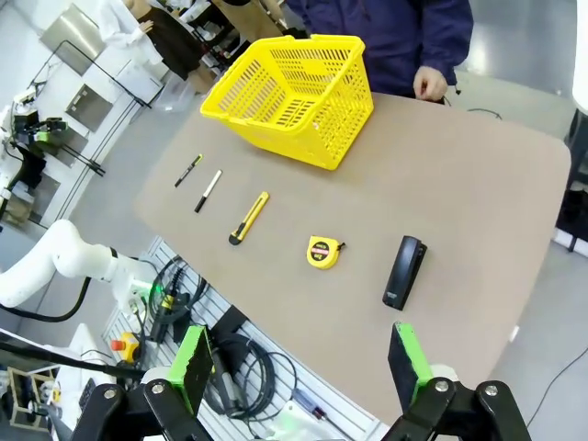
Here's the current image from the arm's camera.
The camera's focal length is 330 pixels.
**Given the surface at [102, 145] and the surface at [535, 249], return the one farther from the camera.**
the surface at [102, 145]

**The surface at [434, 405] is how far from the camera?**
roughly 8.0 centimetres

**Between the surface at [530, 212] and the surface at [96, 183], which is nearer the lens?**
the surface at [530, 212]

